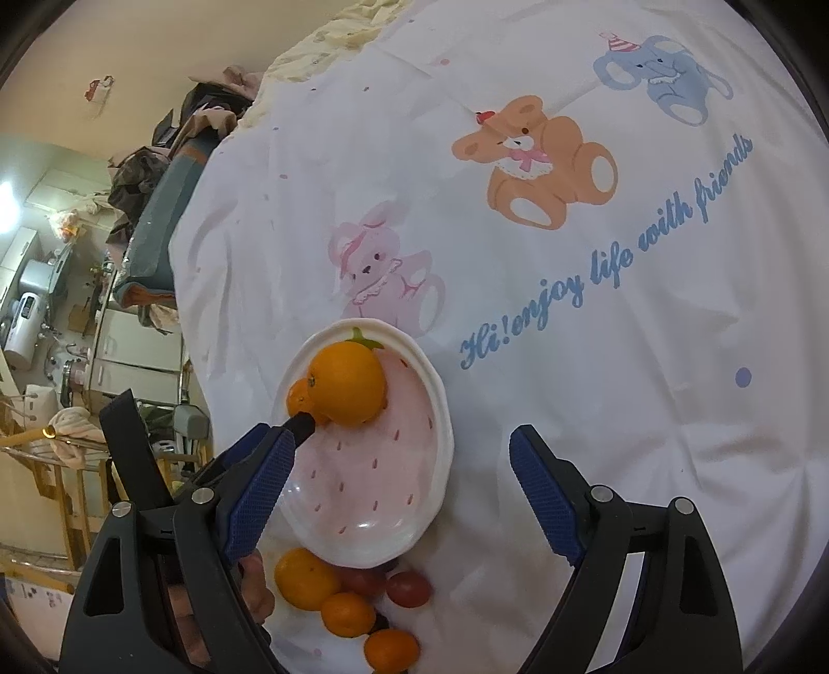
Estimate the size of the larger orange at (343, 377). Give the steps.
Physical span ≈ 6.0 cm
Edges: (332, 344), (360, 423)
Apparent span = √((360 − 332)² + (423 − 344)²) = 84 px
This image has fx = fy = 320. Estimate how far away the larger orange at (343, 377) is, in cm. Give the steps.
Distance = focal length × physical span / apparent span = 320 × 6.0 / 84 = 22.9 cm
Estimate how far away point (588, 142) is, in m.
0.16
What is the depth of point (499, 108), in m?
0.21
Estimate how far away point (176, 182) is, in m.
0.51
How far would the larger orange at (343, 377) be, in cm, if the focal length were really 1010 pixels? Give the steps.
Distance = focal length × physical span / apparent span = 1010 × 6.0 / 84 = 72.1 cm
